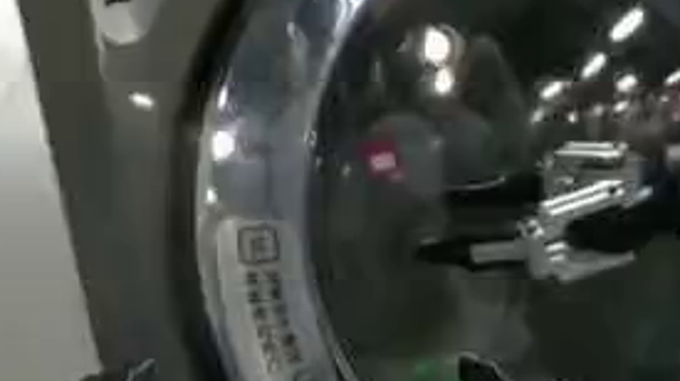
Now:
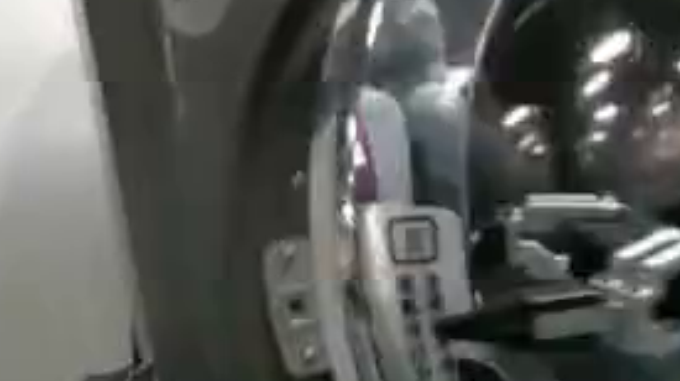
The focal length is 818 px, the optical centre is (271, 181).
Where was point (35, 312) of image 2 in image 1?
[9, 309]
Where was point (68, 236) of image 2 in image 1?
[38, 233]
